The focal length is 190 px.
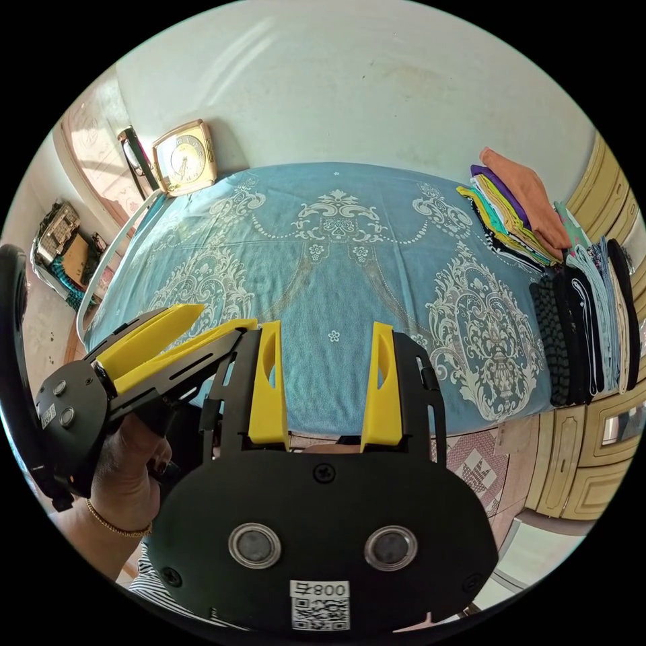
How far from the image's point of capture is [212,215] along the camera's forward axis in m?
0.674

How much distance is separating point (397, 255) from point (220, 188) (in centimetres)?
97.7

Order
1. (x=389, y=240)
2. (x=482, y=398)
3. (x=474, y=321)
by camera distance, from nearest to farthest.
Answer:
(x=482, y=398) < (x=474, y=321) < (x=389, y=240)

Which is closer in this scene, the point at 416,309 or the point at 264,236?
the point at 416,309

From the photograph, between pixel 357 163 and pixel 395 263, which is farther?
pixel 357 163

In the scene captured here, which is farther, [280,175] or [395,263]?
[280,175]

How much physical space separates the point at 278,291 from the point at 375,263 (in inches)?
11.36

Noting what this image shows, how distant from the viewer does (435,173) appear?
750 millimetres

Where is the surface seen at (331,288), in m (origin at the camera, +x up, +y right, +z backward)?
(0.105, 0.017, -0.494)

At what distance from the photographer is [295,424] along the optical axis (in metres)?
0.375

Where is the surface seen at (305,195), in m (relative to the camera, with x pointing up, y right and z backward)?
(0.548, -0.082, -0.670)

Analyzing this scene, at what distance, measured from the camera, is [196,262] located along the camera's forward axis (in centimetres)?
56.9

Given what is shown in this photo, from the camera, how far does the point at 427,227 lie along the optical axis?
0.583m

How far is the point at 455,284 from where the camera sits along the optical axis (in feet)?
1.589

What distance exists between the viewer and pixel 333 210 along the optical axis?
626 mm

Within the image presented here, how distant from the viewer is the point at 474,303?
45.8 cm

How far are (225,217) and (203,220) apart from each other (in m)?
0.131

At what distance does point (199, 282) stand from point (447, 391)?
0.774 m

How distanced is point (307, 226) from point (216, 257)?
1.098 ft

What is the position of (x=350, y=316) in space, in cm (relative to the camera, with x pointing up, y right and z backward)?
(2.8, 6.2, -46.0)

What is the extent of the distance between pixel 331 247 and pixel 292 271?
0.144 m

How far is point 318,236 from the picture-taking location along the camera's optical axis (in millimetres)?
575

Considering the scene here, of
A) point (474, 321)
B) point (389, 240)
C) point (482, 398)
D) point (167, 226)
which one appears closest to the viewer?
point (482, 398)
